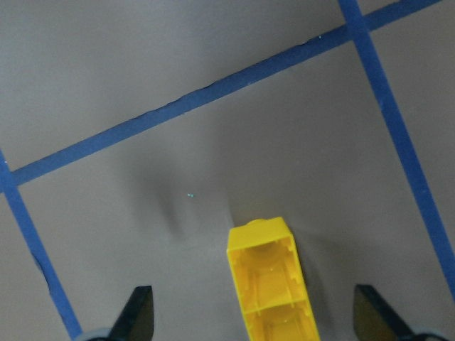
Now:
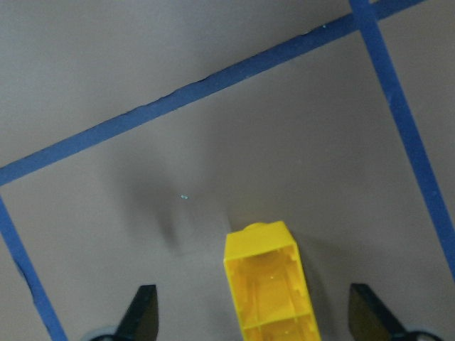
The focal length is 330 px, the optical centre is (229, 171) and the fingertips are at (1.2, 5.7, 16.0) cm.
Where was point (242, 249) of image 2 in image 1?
[244, 241]
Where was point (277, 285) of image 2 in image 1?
[276, 276]
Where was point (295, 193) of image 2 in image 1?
[293, 191]
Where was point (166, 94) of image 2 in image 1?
[173, 100]
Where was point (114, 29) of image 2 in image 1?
[125, 40]
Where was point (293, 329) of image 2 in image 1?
[292, 318]
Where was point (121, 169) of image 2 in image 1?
[132, 169]
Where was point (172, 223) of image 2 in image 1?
[179, 219]
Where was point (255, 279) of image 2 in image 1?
[256, 271]
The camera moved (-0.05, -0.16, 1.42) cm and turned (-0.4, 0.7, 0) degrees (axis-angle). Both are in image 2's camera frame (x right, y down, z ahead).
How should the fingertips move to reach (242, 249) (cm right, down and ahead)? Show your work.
Match in image 1: (244, 241)
Lens distortion: small
Without the rotation = (244, 241) rotated by (0.4, -0.7, 0) degrees = (240, 239)
Parallax in y = 239 - 249 = -10 px
Pixels from centre = 239 - 171 = 68 px
Depth = (focal length * move down - pixels from centre * move ahead) / parallax = (330 * (-0.16) - 68 * 1.42) / (-10) = (-52.8 - 96.56) / (-10) = -149.36 / (-10) = 14.9 cm
Right of the camera = (x - centre x) * depth / focal length = (242 - 229) * 14.9 / 330 = 0.6 cm
Down from the camera = (y - centre y) * depth / focal length = (249 - 171) * 14.9 / 330 = 3.5 cm
From the fingertips = (right, down, depth) - fingertips = (0.6, 3.5, 14.9) - (1.2, 5.7, 16.0) = (-0.6, -2.2, -1.1) cm
Between the fingers? no
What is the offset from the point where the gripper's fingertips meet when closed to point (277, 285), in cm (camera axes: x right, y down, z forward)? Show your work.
Match in image 1: (276, 276)
Lens distortion: small
Without the rotation = (276, 276) rotated by (0.4, -0.7, 0) degrees = (272, 273)
Parallax in y = 273 - 285 = -12 px
Pixels from centre = 273 - 171 = 102 px
Depth = (focal length * move down - pixels from centre * move ahead) / parallax = (330 * (-0.16) - 102 * 1.42) / (-12) = (-52.8 - 144.84) / (-12) = -197.64 / (-12) = 16.5 cm
Right of the camera = (x - centre x) * depth / focal length = (277 - 229) * 16.5 / 330 = 2.4 cm
Down from the camera = (y - centre y) * depth / focal length = (285 - 171) * 16.5 / 330 = 5.7 cm
From the fingertips = (right, down, depth) - fingertips = (2.4, 5.7, 16.5) - (1.2, 5.7, 16.0) = (1.2, 0.0, 0.5) cm
Between the fingers? yes
